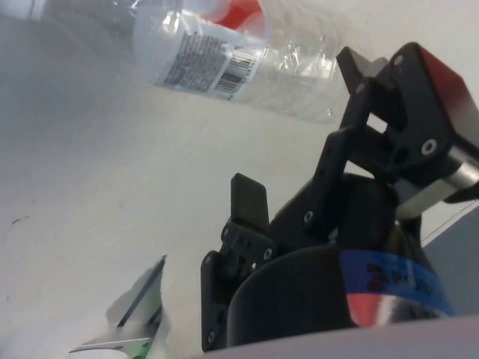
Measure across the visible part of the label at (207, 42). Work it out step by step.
Physical size ≈ 4.7 cm
Edge pixels: (177, 31), (260, 62)
Apparent size = sqrt((260 - 177)^2 + (62 - 31)^2) = 89 px
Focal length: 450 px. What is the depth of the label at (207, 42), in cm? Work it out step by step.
Depth = focal length * physical size / apparent size = 450 * 4.7 / 89 = 23.8 cm
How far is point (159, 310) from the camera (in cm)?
58.3
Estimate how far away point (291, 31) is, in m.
0.247
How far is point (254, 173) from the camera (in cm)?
42.2
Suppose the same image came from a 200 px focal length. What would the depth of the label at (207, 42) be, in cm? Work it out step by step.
Depth = focal length * physical size / apparent size = 200 * 4.7 / 89 = 10.6 cm
